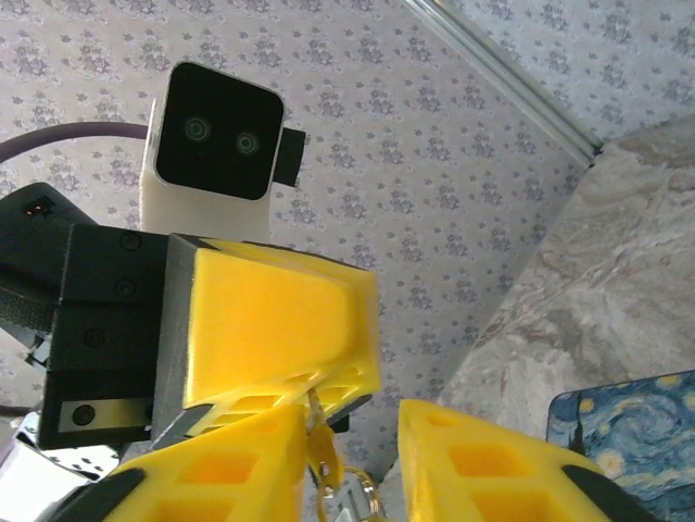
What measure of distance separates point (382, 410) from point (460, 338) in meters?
0.19

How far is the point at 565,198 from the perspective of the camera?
808mm

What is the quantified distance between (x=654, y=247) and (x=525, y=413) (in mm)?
255

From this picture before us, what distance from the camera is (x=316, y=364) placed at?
0.08 metres

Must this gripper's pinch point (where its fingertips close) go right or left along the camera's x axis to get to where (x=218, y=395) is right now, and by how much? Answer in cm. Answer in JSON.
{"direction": "left", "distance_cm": 2.8}

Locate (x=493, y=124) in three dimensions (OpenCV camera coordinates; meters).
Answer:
(0.264, -0.250, 0.772)

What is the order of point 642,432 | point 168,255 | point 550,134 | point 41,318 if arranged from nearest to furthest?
point 168,255
point 41,318
point 642,432
point 550,134

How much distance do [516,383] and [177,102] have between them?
554mm

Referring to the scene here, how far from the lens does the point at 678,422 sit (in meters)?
0.30

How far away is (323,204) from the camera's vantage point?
72.0cm

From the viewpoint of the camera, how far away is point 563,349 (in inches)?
20.96

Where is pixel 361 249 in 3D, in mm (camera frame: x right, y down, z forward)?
(21, -21, 737)

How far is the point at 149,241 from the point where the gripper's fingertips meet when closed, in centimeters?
9.1

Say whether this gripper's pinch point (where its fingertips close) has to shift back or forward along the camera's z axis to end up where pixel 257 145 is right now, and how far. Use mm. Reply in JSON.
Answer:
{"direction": "forward", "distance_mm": 67}

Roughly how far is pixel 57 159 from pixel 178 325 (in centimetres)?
69.1

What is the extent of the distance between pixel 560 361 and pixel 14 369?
78.3 cm

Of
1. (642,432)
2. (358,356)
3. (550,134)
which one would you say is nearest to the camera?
(358,356)

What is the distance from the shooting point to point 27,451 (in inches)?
10.20

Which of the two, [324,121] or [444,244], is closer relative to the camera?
[324,121]

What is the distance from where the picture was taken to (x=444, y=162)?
0.76 meters

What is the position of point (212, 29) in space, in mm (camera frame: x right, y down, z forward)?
(-218, -369, 670)

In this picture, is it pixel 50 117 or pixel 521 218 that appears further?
pixel 521 218

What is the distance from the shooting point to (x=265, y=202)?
16.9 centimetres

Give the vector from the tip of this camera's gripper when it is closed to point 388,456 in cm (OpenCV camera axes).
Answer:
(7.0, 31.7, 67.3)

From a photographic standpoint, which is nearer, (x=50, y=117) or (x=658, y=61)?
(x=658, y=61)

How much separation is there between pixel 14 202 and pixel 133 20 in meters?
0.61

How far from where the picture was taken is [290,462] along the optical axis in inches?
2.86
